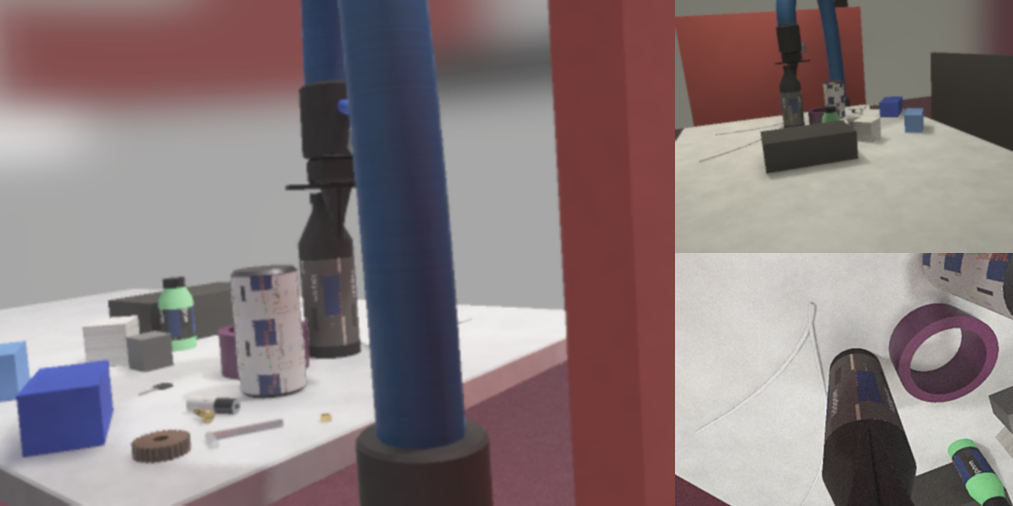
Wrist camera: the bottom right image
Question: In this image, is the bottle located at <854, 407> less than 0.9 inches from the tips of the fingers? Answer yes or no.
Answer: no

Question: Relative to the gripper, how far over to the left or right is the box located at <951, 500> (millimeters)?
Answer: 148 millimeters to the right

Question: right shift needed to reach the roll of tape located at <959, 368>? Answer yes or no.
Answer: yes

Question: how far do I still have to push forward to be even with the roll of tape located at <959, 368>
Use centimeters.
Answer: around 11.9 centimeters

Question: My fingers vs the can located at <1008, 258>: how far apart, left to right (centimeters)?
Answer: 6.6 centimeters to the right

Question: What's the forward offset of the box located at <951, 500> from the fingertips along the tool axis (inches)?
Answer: around 3.4 inches

